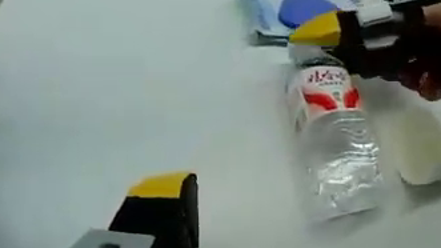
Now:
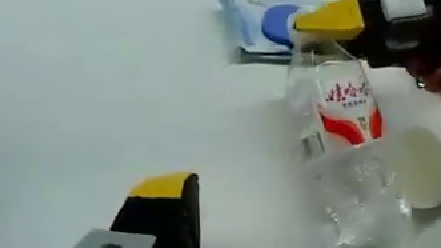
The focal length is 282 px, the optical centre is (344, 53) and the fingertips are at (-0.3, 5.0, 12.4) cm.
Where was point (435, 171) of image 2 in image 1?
[430, 151]
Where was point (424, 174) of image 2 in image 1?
[419, 153]
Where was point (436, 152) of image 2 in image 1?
[433, 133]
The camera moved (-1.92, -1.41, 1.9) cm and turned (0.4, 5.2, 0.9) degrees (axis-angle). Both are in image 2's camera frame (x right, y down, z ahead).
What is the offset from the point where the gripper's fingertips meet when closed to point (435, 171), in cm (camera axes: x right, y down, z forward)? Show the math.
In image 1: (430, 151)
Lens distortion: large, but it mostly cancels out here
Corrected for the turn = (430, 151) rotated by (-0.4, -5.2, -0.9) degrees = (404, 150)
Disparity in x = 404 - 435 = -31 px
Pixels from centre = 404 - 344 = 60 px
Depth = (focal length * move right - pixels from centre * move ahead) / disparity = (282 * (-1.92) - 60 * 1.9) / (-31) = (-541.44 - 114) / (-31) = -655.44 / (-31) = 21.1 cm
Right of the camera: about 7.5 cm
Down from the camera: about 9.8 cm
From the fingertips = (right, down, depth) - fingertips = (7.5, 9.8, 21.1) - (-0.3, 5.0, 12.4) = (7.8, 4.8, 8.7) cm
Is that point where the fingertips would close? no
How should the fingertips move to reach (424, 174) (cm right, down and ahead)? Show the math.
In image 1: (419, 153)
Lens distortion: large, but it mostly cancels out here
Corrected for the turn = (419, 153) rotated by (-0.4, -5.2, -0.9) degrees = (394, 152)
Disparity in x = 394 - 424 = -30 px
Pixels from centre = 394 - 344 = 50 px
Depth = (focal length * move right - pixels from centre * move ahead) / disparity = (282 * (-1.92) - 50 * 1.9) / (-30) = (-541.44 - 95) / (-30) = -636.44 / (-30) = 21.2 cm
Right of the camera: about 6.6 cm
Down from the camera: about 10.0 cm
From the fingertips = (right, down, depth) - fingertips = (6.6, 10.0, 21.2) - (-0.3, 5.0, 12.4) = (6.9, 5.0, 8.8) cm
Is that point where the fingertips would close? no
